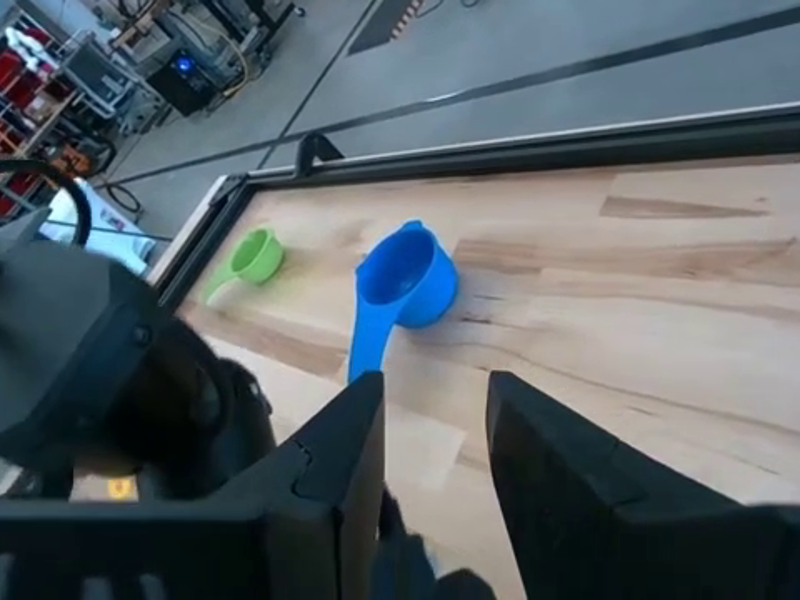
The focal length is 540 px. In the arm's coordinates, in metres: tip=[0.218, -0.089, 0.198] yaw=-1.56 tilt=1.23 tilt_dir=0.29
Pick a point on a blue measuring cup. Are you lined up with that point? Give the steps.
Blue measuring cup: pixel (422, 284)
Going straight down, the gripper lands: below the image
Gap right in the image: about -0.102 m
Gap up in the image: about 0.227 m
Image right, in the arm's axes = (cos(yaw), sin(yaw)) = (cos(-1.56), sin(-1.56)) = (0.011, -1.000)
Image up, in the arm's axes = (-sin(yaw), cos(yaw)) = (1.000, 0.011)
Move = gap right * image right + gap up * image up = -0.102 * (0.011, -1.000) + 0.227 * (1.000, 0.011) = (0.226, 0.104) m
Goal = tip + move = (0.218, -0.089) + (0.226, 0.104) = (0.444, 0.015) m
Length of the move = sqrt(0.226^2 + 0.104^2) = 0.249 m
Lined up (within 0.02 m)? 0.249 >= 0.02, so no
